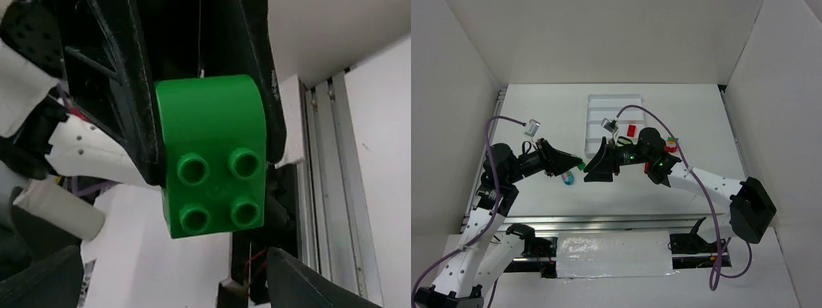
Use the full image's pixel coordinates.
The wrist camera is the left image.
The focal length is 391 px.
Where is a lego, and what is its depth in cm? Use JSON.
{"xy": [211, 156], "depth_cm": 11.4}
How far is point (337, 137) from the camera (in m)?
0.546
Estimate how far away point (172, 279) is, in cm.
62.6
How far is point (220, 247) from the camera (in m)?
0.584
